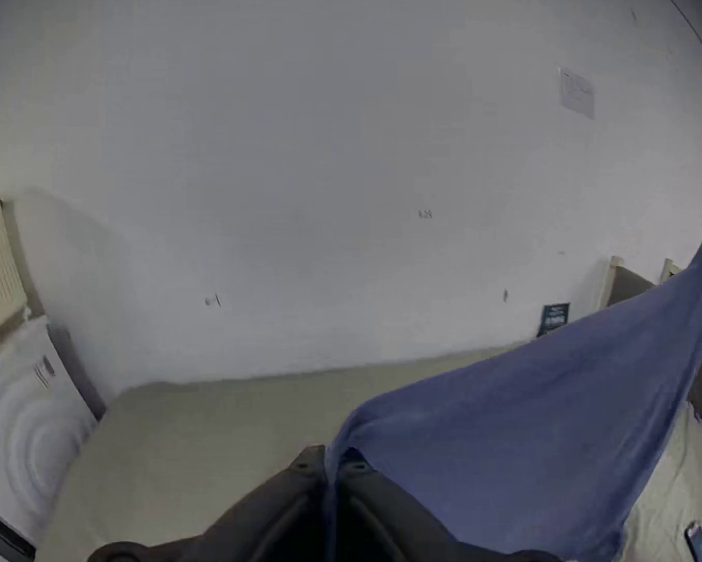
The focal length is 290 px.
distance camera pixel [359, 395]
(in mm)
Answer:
The depth is 803 millimetres.
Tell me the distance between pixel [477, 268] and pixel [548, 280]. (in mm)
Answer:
The distance is about 367 millimetres.
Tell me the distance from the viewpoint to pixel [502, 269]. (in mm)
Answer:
The depth is 949 millimetres.
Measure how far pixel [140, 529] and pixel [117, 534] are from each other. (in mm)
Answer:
roughly 65 millimetres
